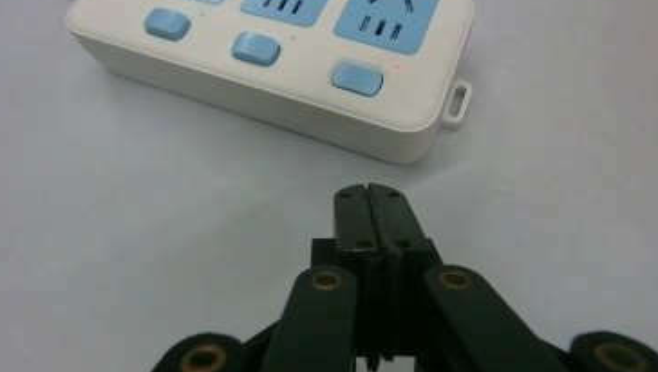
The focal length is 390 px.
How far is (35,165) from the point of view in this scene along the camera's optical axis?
18.0 centimetres

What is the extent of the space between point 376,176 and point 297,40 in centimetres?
6.2

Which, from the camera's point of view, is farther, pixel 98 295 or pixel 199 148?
pixel 199 148

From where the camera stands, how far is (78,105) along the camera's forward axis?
190 millimetres

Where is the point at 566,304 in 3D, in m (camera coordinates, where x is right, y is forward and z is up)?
(0.085, 0.137, -0.042)

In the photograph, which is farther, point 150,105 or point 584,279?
point 150,105

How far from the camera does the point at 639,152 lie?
15.5cm

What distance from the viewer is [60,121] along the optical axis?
7.37 inches

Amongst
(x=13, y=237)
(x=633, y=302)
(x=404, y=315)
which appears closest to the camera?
(x=404, y=315)

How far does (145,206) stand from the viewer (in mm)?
166

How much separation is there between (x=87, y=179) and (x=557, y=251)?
196 millimetres

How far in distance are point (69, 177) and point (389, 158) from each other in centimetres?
14.1

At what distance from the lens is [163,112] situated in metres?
0.183

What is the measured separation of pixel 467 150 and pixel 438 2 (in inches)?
2.36

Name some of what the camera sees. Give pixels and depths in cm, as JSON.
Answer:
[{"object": "strip", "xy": [279, 49], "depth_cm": 15.2}]

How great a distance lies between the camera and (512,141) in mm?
162

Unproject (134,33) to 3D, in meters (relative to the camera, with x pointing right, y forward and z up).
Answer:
(-0.081, 0.164, 0.064)

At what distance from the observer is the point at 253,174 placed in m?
0.167
